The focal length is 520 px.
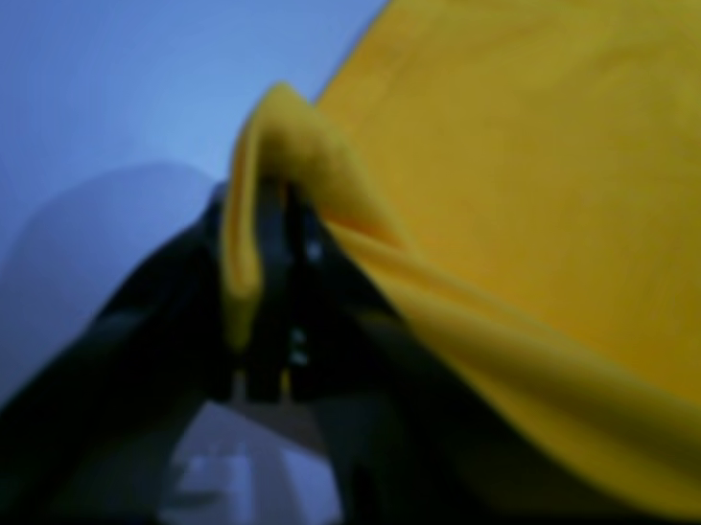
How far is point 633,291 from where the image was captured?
22.2 cm

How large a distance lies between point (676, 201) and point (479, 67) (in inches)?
3.76

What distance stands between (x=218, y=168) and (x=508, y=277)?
117 mm

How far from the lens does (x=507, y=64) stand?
0.23 metres

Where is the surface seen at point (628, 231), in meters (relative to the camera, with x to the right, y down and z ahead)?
(0.107, -0.013, 0.227)

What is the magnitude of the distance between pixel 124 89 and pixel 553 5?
0.19 metres

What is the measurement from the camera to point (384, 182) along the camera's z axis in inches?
7.95

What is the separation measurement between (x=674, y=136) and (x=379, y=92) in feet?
0.41

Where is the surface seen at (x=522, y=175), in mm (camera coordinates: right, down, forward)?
(66, -35, 220)

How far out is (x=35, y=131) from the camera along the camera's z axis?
0.570 ft

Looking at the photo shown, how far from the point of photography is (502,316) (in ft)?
0.63

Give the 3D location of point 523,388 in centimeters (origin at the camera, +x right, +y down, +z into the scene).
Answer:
(5.7, 4.3, 19.5)

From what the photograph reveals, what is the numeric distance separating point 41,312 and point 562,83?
226 millimetres

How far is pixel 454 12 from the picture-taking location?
8.97 inches

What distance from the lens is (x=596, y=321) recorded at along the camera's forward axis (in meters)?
0.21

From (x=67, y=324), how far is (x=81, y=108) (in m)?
0.08

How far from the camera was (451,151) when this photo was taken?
0.700ft

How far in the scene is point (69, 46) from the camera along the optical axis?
0.18 m
